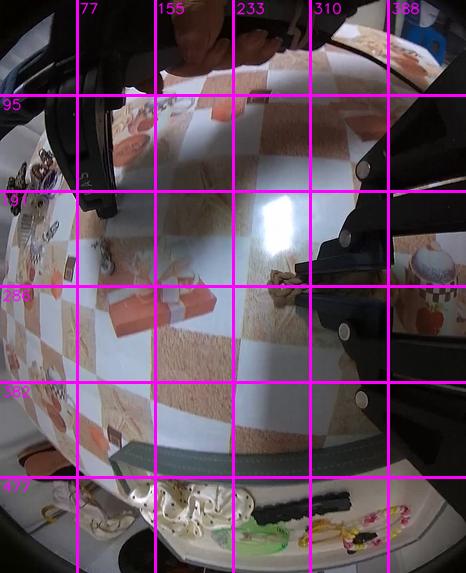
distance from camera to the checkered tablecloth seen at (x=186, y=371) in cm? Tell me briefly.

About 14.2 cm from the camera.

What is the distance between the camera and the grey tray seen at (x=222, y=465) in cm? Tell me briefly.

11.4 cm, roughly.

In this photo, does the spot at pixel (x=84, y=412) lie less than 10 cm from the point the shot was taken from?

no

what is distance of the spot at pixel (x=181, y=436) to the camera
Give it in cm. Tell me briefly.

That's 13.9 cm.

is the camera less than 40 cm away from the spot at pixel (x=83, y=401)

yes

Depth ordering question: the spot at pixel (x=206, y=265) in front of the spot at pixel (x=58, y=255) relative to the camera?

yes

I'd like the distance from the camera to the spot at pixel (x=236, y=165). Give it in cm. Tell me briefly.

14.4 cm from the camera.

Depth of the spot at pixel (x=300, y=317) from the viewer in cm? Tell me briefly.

Roughly 12.9 cm from the viewpoint.

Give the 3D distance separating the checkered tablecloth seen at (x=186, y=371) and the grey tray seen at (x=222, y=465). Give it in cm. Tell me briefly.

About 7.4 cm, straight-line.

